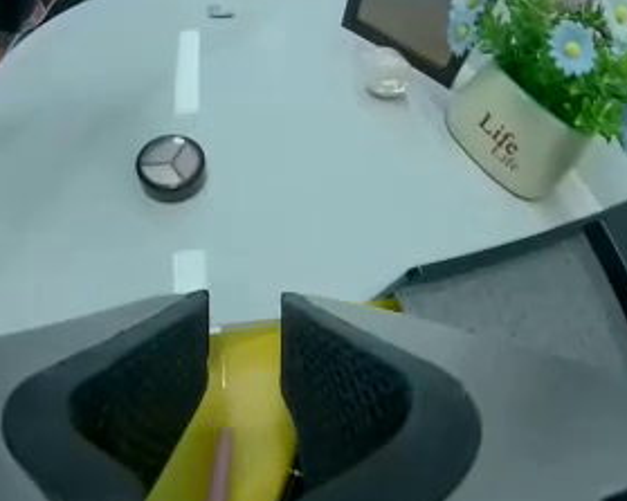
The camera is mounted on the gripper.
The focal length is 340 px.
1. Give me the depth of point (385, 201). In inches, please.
10.2 in
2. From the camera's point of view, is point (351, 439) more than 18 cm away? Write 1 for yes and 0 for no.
0
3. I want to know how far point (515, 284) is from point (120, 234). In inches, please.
9.2 in
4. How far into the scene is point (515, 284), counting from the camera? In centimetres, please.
17.8 cm
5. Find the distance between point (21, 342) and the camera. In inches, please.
2.5 in
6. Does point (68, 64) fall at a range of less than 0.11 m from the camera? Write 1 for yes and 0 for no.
0
